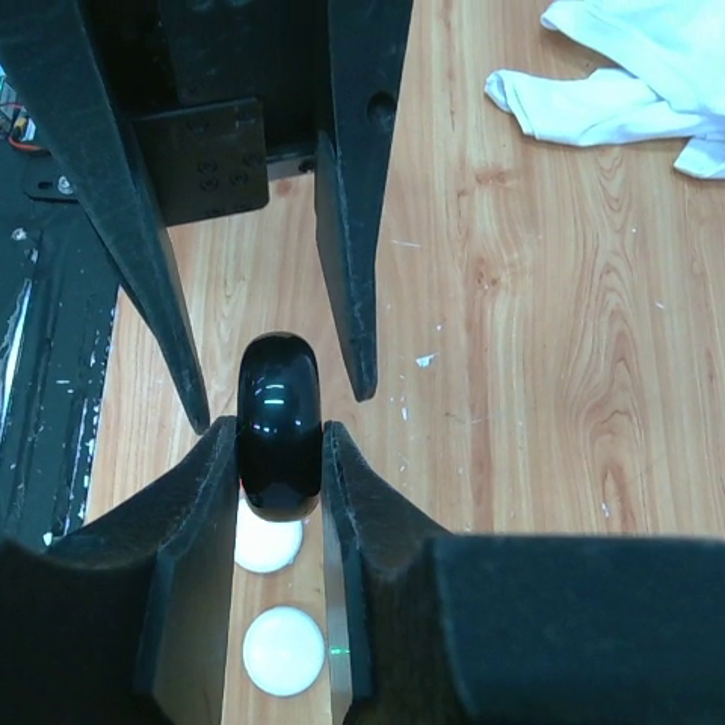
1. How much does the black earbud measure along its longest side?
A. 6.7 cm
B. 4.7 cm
B
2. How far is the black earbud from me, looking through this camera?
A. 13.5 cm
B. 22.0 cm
A
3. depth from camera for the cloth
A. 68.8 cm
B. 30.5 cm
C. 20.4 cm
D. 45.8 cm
D
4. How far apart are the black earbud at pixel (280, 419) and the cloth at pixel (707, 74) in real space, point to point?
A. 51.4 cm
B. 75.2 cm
A
